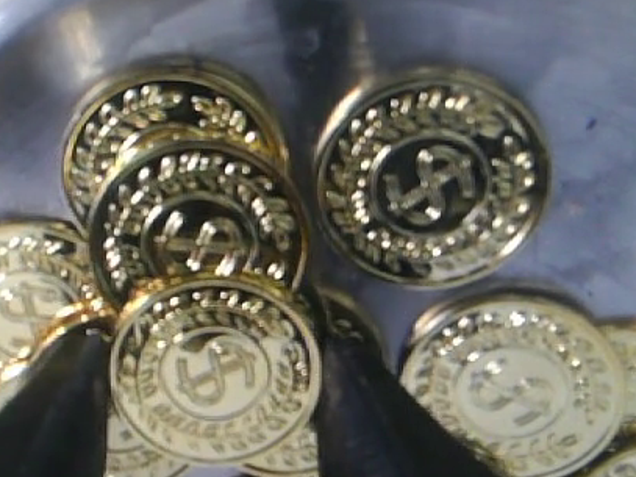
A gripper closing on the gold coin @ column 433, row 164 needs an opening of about 33 millimetres.
